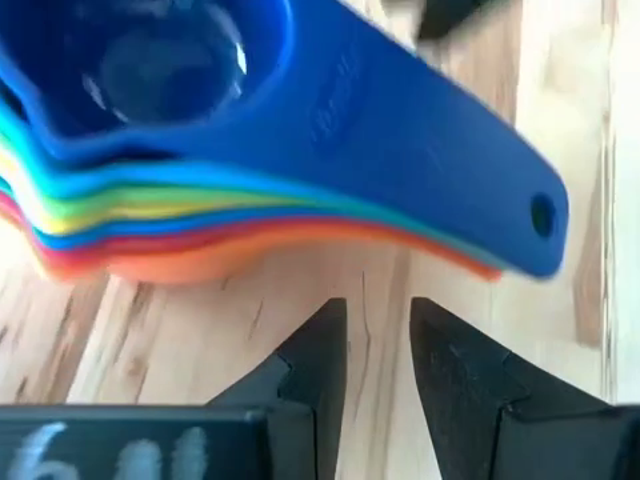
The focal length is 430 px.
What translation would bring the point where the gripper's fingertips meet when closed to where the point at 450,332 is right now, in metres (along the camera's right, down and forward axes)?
(0.009, -0.002, -0.026)

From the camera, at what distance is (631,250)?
0.178m

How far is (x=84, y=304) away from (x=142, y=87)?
0.075m

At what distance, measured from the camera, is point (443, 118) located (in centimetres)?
9.0

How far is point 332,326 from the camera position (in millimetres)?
87

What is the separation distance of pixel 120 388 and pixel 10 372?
2.9 centimetres

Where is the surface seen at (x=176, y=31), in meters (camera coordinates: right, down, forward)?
(-0.029, -0.043, 0.090)

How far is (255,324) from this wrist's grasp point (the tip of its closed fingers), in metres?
0.049

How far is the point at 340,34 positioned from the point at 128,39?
0.138 ft

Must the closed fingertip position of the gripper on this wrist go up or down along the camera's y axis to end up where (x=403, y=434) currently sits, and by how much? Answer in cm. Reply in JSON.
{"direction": "down", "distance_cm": 4.3}

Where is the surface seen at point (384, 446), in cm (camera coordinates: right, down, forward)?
(2.1, 6.6, 13.7)

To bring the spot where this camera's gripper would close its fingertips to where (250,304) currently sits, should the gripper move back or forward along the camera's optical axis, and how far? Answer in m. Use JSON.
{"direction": "forward", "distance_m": 0.033}

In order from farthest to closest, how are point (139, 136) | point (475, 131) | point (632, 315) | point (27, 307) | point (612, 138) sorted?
point (612, 138)
point (632, 315)
point (27, 307)
point (475, 131)
point (139, 136)

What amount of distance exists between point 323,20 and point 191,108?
0.032m

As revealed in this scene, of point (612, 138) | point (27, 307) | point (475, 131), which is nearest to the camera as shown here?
point (475, 131)

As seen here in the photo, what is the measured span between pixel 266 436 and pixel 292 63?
0.217ft

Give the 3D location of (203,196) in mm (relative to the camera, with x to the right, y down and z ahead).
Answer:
(-21, -8, 78)

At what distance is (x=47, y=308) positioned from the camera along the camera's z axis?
0.427 feet

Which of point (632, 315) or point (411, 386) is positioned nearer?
point (411, 386)

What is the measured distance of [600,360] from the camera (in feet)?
0.526

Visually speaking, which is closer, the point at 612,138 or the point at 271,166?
the point at 271,166

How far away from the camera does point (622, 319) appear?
167 mm

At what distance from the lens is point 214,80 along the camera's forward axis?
9.0 cm

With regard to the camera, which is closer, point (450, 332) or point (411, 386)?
point (450, 332)

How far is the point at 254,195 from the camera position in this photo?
7.9 cm

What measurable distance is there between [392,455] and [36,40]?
5.48 inches

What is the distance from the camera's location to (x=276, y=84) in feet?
0.259
